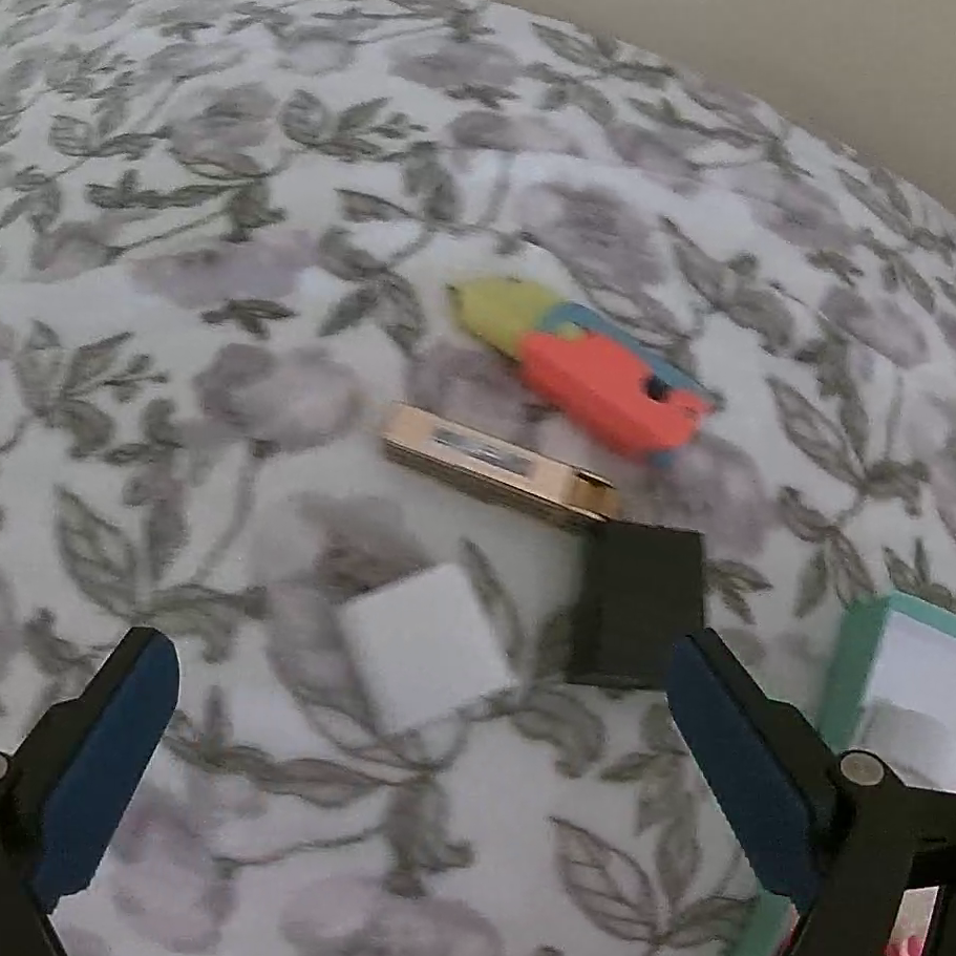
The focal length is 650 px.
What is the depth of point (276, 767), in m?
0.19
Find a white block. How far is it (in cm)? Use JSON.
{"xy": [423, 638], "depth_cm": 18.3}
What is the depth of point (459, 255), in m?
0.26
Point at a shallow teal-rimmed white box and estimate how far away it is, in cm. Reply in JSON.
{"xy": [861, 634], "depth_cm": 19.0}
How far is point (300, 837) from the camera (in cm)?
18.1
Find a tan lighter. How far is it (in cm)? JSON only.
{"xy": [459, 453], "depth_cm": 21.3}
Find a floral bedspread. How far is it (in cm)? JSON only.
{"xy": [50, 349], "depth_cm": 24.3}
